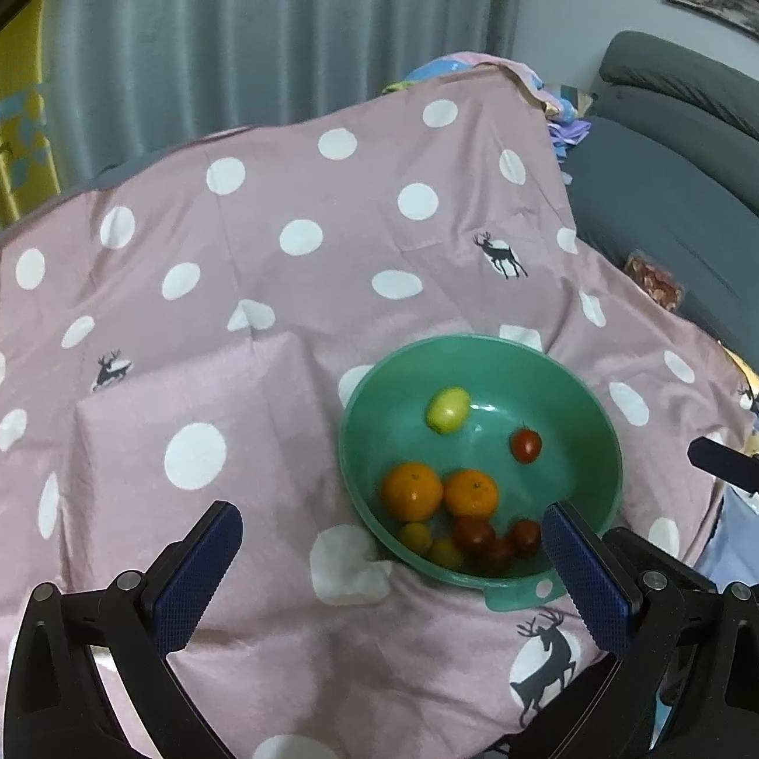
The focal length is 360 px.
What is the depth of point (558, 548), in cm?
9.1
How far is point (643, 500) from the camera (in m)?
0.290
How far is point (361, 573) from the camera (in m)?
0.220
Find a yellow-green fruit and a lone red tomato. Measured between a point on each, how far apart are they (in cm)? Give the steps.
Yellow-green fruit: pixel (447, 409), depth ≈ 30.8 cm
Lone red tomato: pixel (524, 446), depth ≈ 30.0 cm
Difference in the image plane ≈ 7.6 cm
Depth difference = 30.8 - 30.0 = 0.8 cm
Total distance = sqrt(difference in the image plane^2 + depth difference^2) = sqrt(7.6^2 + 0.8^2) = 7.6 cm
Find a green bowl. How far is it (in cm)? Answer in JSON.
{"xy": [588, 409], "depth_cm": 26.4}
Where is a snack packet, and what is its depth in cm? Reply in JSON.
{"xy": [653, 281], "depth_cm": 48.9}
